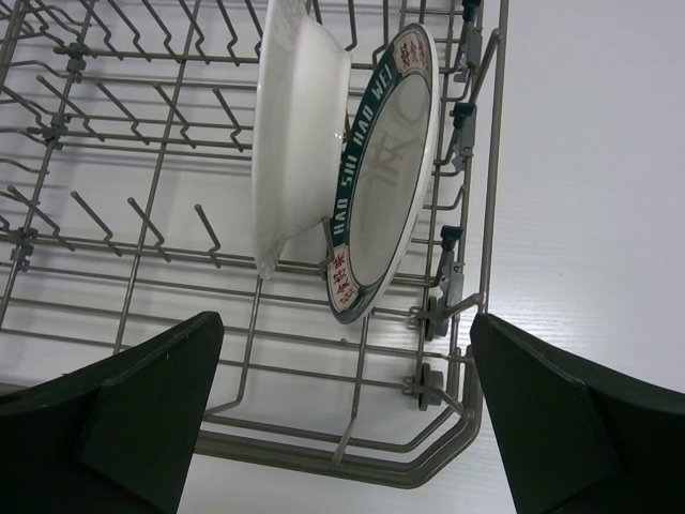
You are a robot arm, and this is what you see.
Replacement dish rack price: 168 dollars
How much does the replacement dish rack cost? The replacement dish rack costs 168 dollars.
How long would a straight line from the teal-and-red rimmed plate seen at (391, 182) to the spot at (507, 434) be? Measure in mm. 162
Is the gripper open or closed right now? The gripper is open.
Between the spot at (643, 314) and the white plate seen at (294, 129), how far is it? Measure in mm. 312
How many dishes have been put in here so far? There are two dishes.
How far back from the lens is the spot at (643, 314)? Measure in mm. 334
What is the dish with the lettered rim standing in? It is standing in a grey wire dish rack.
is the camera less than 100 millimeters away from the teal-and-red rimmed plate seen at (391, 182) no
